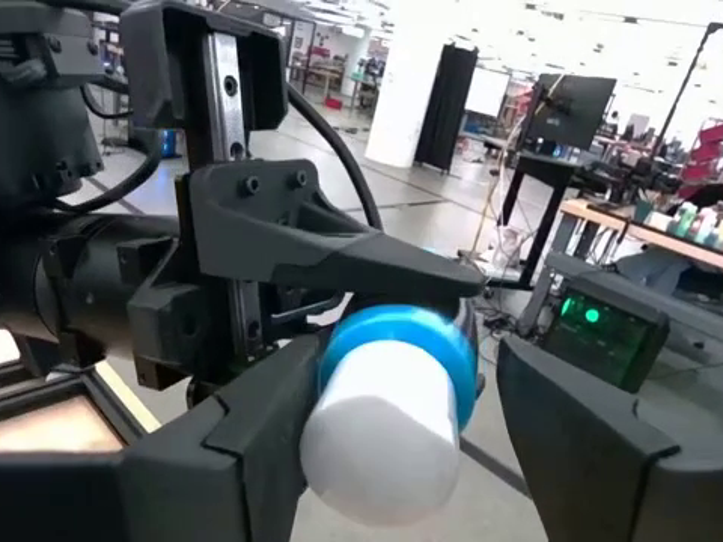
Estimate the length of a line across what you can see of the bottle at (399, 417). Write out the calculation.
Physical size ≈ 2.5 cm
Opposite edges: (319, 399), (458, 431)
Apparent size = √((458 − 319)² + (431 − 399)²) = 143 px
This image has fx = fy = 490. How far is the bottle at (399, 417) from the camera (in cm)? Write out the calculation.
Distance from the camera = focal length × physical size ÷ apparent size = 490 × 2.5 ÷ 143 = 8.6 cm
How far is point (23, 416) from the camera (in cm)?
51.4
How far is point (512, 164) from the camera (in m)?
3.235
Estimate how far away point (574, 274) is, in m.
2.651
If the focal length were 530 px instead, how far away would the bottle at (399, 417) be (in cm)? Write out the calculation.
Distance from the camera = focal length × physical size ÷ apparent size = 530 × 2.5 ÷ 143 = 9.3 cm
